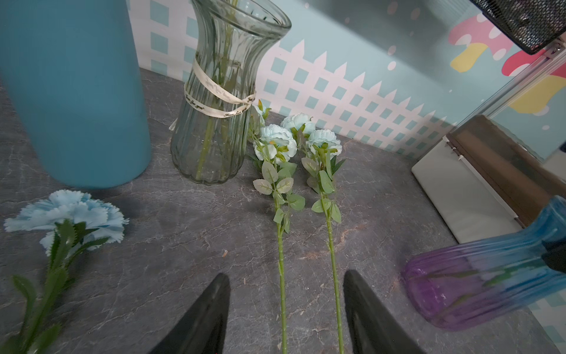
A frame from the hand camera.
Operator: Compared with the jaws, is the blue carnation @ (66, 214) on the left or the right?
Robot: left
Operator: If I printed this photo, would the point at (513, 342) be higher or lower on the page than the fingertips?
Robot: lower
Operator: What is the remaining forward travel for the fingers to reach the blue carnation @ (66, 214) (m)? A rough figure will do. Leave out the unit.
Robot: 0.07
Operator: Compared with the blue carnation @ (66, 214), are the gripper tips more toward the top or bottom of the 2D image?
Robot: bottom
